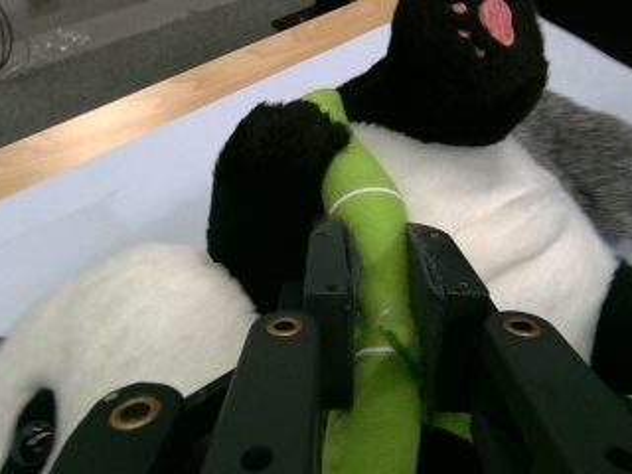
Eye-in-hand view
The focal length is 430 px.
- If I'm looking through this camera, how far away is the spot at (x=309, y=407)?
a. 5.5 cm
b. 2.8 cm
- a
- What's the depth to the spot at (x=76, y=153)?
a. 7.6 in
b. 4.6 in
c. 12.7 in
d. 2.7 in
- c
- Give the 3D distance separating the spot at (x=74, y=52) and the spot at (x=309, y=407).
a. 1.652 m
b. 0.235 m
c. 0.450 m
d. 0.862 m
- a
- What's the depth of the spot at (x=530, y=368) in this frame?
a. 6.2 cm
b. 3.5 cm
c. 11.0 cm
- a
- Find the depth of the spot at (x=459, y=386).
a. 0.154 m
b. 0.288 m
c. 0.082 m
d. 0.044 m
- c
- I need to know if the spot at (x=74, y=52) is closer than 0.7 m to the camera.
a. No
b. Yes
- a
